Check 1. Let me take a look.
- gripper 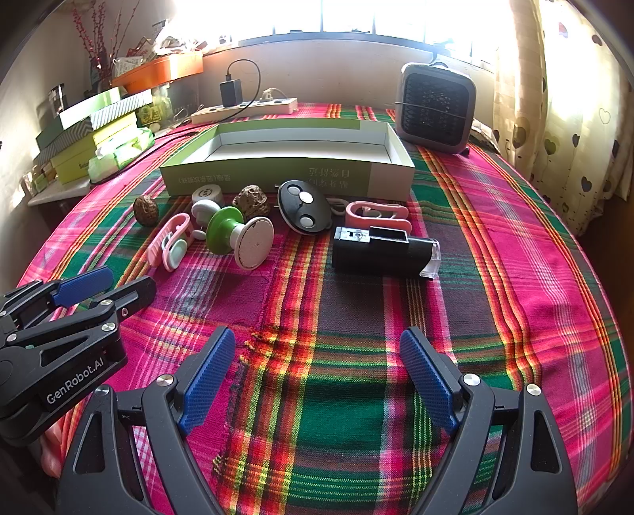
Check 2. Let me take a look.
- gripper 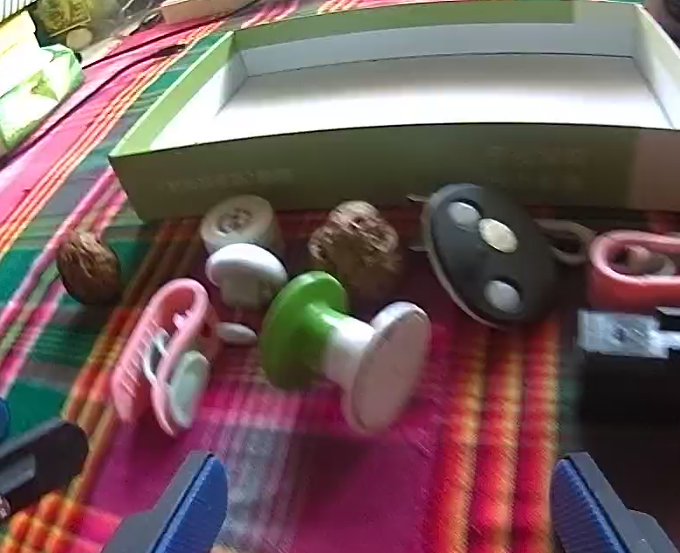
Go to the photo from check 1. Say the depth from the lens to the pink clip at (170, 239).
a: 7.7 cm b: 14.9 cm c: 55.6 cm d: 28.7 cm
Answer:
b
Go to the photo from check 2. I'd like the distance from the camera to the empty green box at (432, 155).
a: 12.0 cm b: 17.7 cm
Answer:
b
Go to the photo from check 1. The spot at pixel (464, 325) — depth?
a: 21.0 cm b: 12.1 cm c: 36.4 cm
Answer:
b
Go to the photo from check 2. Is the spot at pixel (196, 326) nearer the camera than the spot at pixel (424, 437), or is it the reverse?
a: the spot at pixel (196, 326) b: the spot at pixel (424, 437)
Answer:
b
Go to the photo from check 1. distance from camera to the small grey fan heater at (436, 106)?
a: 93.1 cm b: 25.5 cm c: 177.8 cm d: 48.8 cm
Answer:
b
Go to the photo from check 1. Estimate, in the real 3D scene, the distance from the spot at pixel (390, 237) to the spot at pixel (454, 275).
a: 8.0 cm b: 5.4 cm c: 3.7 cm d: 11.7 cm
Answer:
b
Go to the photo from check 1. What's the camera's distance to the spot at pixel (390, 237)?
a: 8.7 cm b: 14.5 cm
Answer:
b
